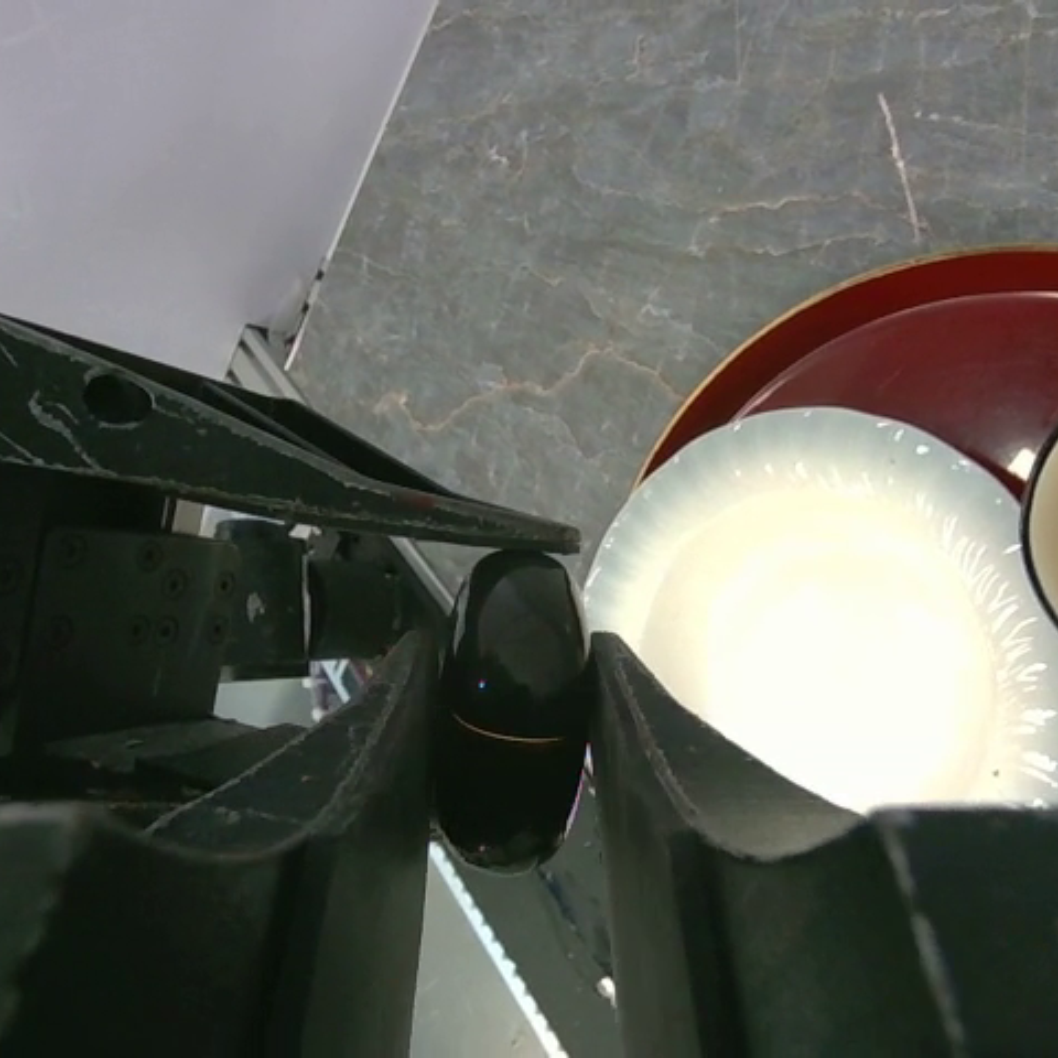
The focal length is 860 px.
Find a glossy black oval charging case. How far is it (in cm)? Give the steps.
Position in the image: (512, 706)
Endpoints: (494, 868), (533, 553)
Span in pixels = √((533 − 494)² + (868 − 553)²) = 317 px
Physical span ≈ 4.9 cm
Distance from the camera = focal length × physical span / span in pixels = 860 × 4.9 / 317 = 13.3 cm
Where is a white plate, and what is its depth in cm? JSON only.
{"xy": [818, 620], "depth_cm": 34.7}
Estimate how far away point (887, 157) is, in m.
0.354
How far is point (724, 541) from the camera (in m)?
0.367
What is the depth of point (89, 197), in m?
0.605
